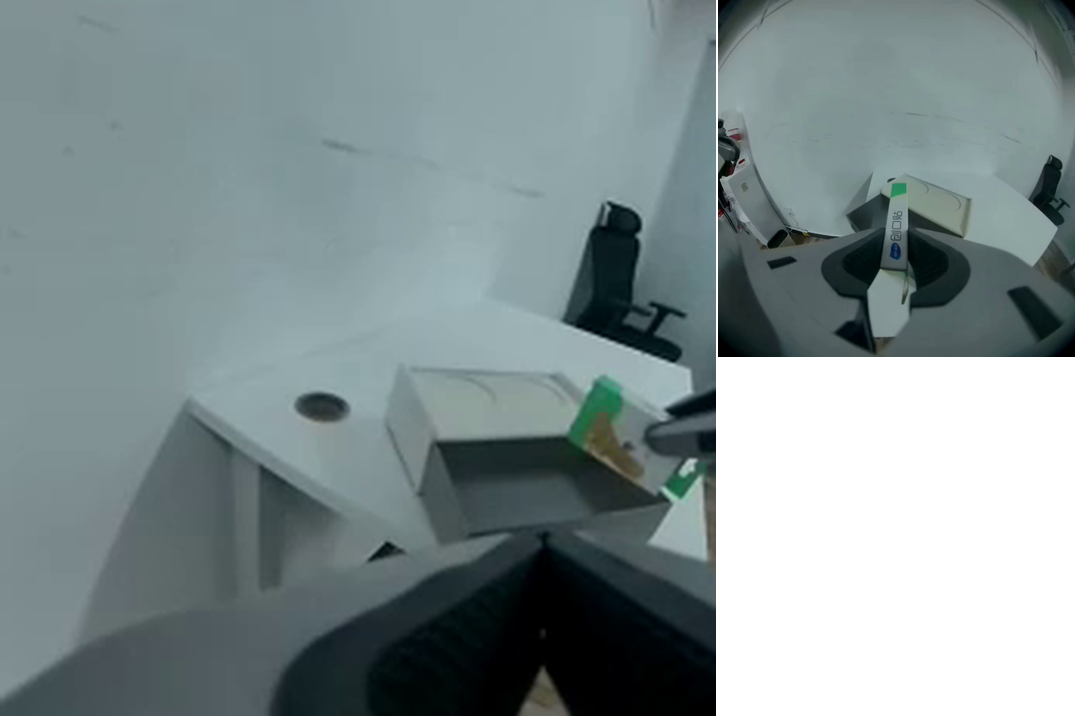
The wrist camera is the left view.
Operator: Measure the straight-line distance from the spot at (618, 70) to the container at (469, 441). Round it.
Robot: Approx. 74 in
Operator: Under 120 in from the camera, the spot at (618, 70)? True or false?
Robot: True
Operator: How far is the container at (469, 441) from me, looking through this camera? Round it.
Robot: Approx. 18 in
